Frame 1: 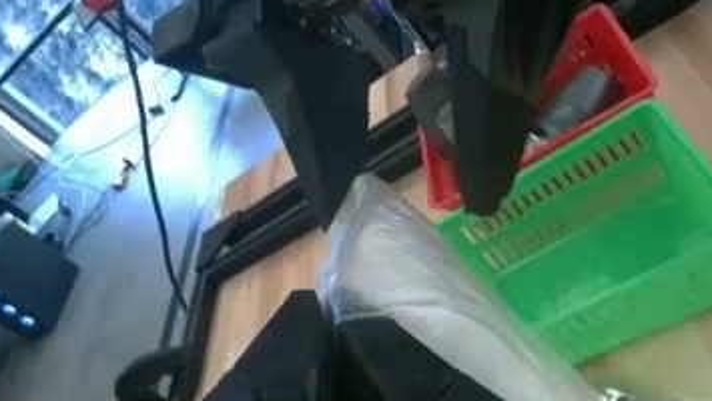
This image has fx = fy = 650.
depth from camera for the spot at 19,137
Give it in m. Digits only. 4.70
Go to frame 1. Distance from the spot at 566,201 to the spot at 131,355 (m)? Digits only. 2.49
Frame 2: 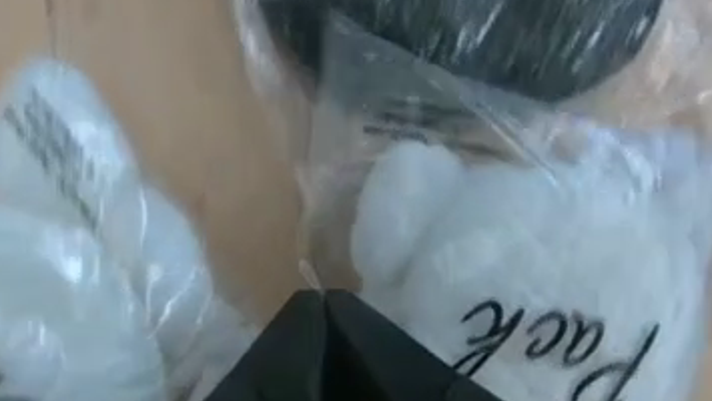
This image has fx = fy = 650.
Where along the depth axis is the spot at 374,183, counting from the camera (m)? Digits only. 0.12
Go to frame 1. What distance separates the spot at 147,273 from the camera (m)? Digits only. 2.97
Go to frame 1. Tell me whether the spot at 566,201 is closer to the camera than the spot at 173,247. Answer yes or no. yes
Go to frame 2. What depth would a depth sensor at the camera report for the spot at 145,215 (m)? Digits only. 0.10
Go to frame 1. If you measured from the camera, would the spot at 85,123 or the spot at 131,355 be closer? spot at 131,355
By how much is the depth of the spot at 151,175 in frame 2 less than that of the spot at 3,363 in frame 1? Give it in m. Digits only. 3.37
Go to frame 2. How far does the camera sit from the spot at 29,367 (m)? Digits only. 0.09
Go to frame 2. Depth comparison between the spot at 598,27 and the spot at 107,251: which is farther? spot at 598,27
